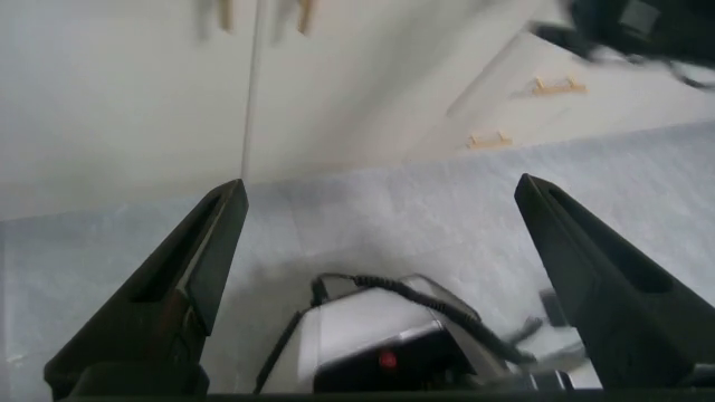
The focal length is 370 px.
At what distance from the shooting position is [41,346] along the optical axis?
655 mm

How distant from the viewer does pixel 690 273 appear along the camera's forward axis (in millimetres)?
1266

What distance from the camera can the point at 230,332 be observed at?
770mm

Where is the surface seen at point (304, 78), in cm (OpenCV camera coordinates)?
(-7.2, -18.4, 50.8)

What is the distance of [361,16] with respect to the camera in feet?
1.422

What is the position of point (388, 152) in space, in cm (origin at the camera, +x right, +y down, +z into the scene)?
(7.8, -13.3, 85.2)

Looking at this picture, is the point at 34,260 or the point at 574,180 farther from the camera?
the point at 574,180

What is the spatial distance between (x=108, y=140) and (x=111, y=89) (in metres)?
0.108

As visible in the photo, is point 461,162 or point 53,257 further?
point 461,162

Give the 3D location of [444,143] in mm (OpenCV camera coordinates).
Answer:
(226, -166, 916)

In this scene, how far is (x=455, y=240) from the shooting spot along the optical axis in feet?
3.292

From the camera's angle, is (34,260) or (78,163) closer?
(78,163)

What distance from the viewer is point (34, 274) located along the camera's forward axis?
0.677 metres

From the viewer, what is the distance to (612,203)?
4.096ft

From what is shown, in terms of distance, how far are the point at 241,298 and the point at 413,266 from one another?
43.2 centimetres

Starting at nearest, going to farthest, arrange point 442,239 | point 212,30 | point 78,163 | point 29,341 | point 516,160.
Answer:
point 212,30 < point 78,163 < point 29,341 < point 442,239 < point 516,160

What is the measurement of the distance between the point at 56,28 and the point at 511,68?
669 mm

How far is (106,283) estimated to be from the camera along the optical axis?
717 mm

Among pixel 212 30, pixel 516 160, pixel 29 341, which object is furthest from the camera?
pixel 516 160

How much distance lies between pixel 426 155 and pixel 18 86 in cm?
80.2

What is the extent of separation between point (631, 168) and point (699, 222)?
0.357 meters

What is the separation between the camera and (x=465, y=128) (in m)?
0.877

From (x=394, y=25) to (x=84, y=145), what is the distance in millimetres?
450
